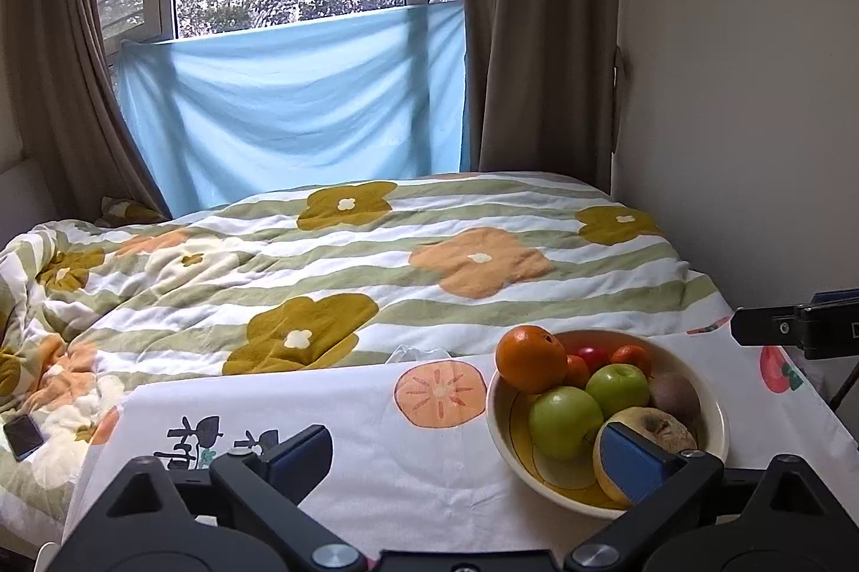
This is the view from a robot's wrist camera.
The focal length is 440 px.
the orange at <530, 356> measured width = 5.6 cm
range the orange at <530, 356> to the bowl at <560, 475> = 9.4 cm
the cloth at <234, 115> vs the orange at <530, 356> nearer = the orange
